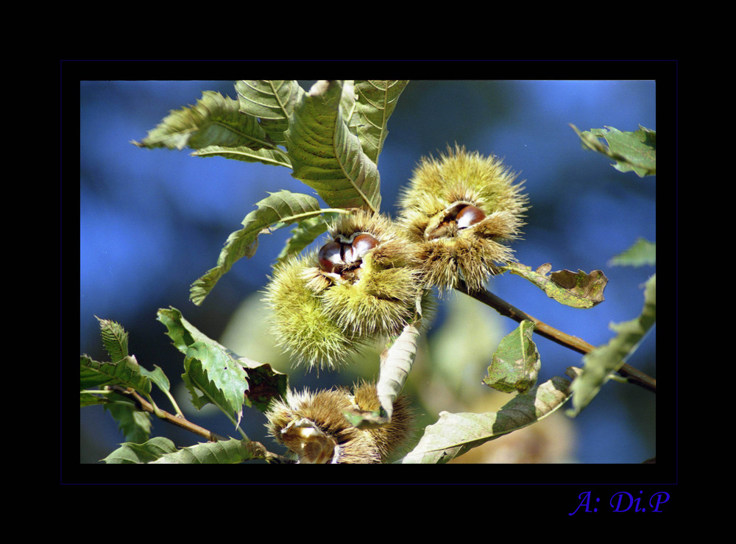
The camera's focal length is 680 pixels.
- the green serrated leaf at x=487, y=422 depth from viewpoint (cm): 34.3
